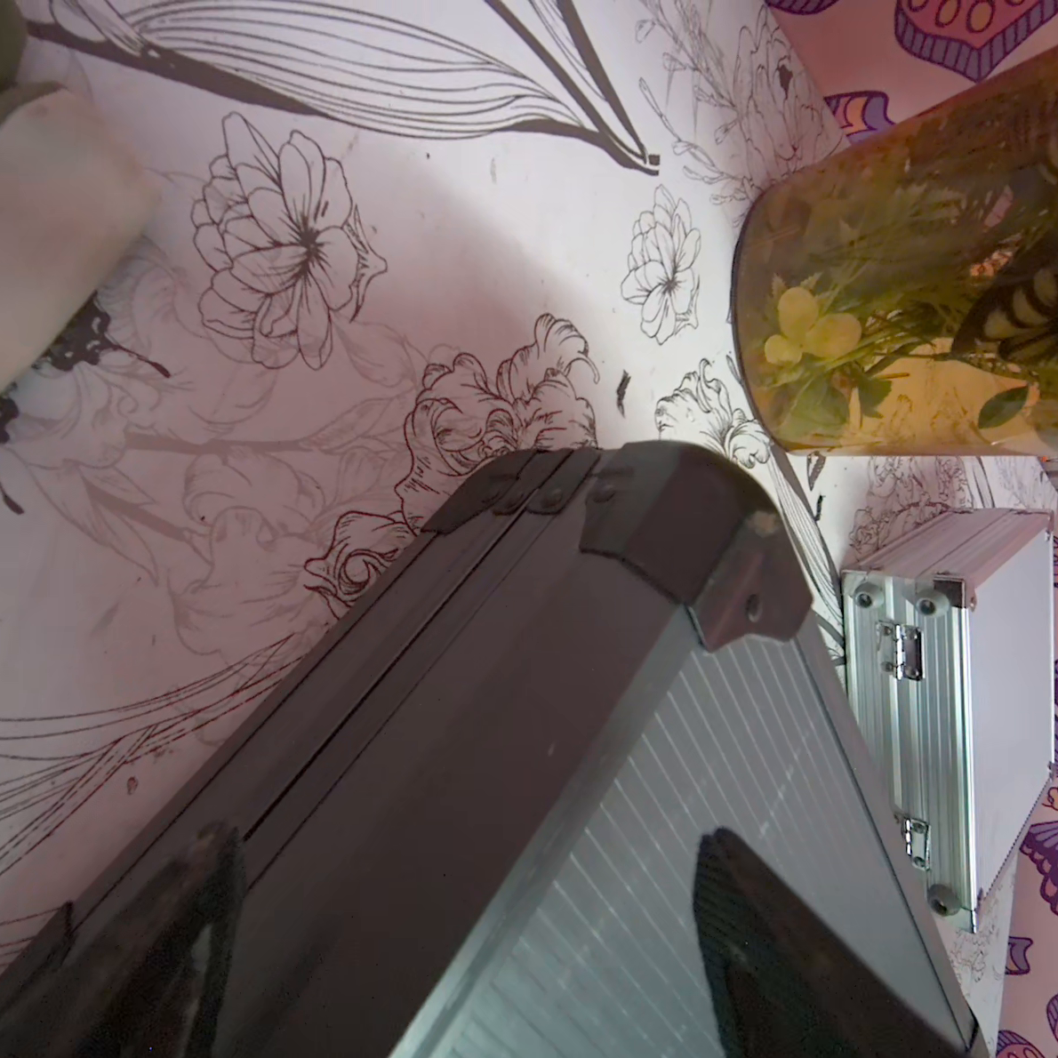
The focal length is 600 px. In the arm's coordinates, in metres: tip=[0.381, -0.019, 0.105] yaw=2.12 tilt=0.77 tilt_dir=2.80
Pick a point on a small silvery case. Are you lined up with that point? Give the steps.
Small silvery case: at (980, 720)
Where the gripper would land if lowered vertically: (333, 751)
Error right in the picture ≈ 0.398 m
Error up in the picture ≈ -0.066 m, ignoring height (the point only appears above the landing spot because of the viewpoint)
Picture right, in the arm's axes = (cos(yaw), sin(yaw)) = (cos(2.12), sin(2.12)) = (-0.522, 0.853)
Picture up, in the arm's axes = (-sin(yaw), cos(yaw)) = (-0.853, -0.522)
Move = error right * picture right + error up * picture up = 0.398 * (-0.522, 0.853) + (-0.066) * (-0.853, -0.522) = (-0.151, 0.374) m
New position = tip + move = (0.381, -0.019) + (-0.151, 0.374) = (0.230, 0.355) m
Length of the move = sqrt((-0.151)^2 + 0.374^2) = 0.403 m
Lined up (within 0.02 m)? 0.403 >= 0.02, so no
